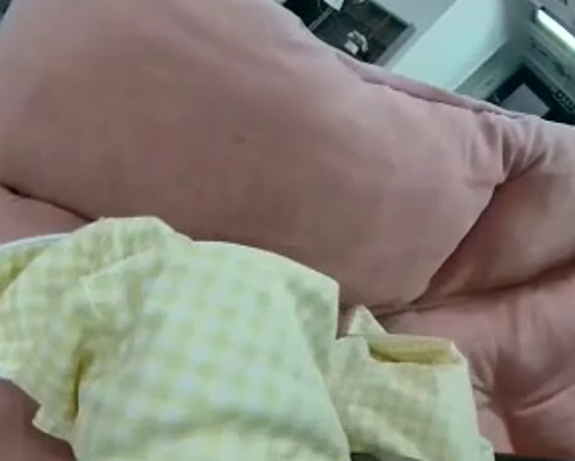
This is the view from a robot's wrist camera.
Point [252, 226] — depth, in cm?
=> Its depth is about 17.7 centimetres.
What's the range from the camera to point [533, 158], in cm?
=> Depth: 27.0 centimetres.
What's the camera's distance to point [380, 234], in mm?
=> Around 220 millimetres.
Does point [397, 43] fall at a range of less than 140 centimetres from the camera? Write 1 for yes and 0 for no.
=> 0
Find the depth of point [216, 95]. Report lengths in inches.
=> It's about 5.8 inches away.
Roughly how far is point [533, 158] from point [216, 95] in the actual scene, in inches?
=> About 12.1 inches.
